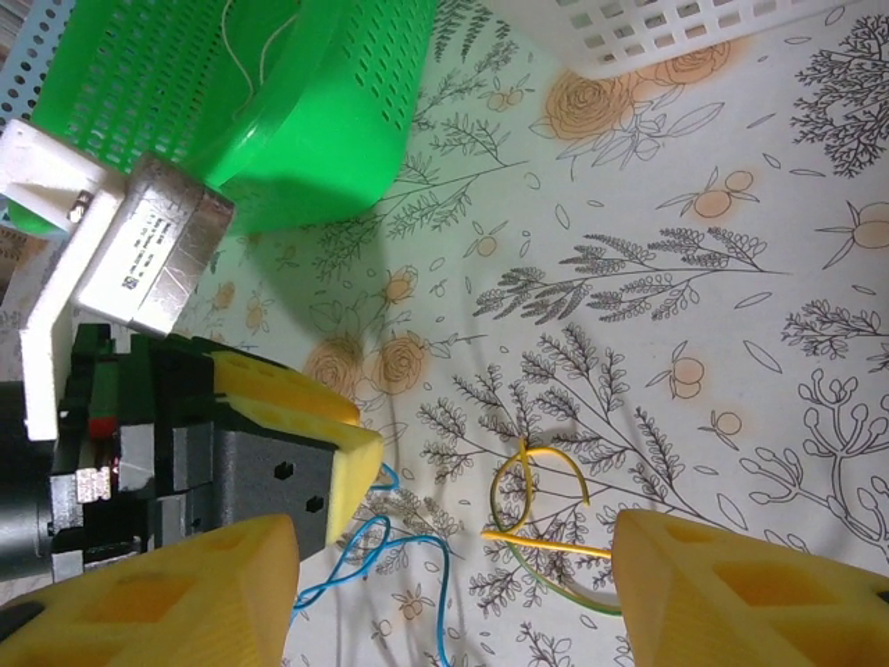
Q1. Suppose the image is mirrored across its vertical midline. Is the green basket @ (143, 77) then left or right of centre?
A. right B. left
A1. A

Q2. After a pan to centre the green basket @ (143, 77) that goes twice as far as needed, on which side of centre does the green basket @ (143, 77) end up, right or left?
A. right B. left
A2. A

